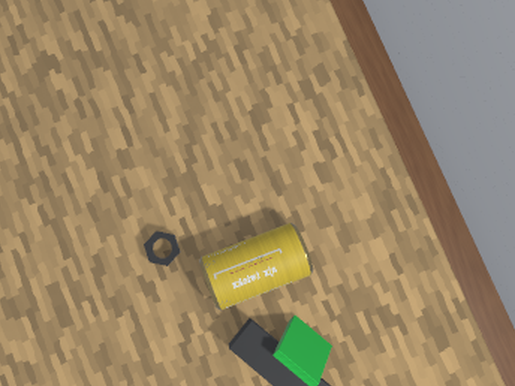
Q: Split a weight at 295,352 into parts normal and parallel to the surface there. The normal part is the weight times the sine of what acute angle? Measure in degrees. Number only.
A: 34
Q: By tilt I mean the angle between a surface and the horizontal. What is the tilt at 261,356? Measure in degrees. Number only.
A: 0
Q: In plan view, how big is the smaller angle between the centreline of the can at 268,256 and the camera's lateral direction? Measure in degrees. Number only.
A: 21
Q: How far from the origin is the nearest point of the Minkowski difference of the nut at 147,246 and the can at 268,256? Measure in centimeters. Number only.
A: 3
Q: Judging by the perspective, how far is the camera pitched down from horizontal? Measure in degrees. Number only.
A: 84
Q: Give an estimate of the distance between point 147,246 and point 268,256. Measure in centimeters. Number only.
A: 15
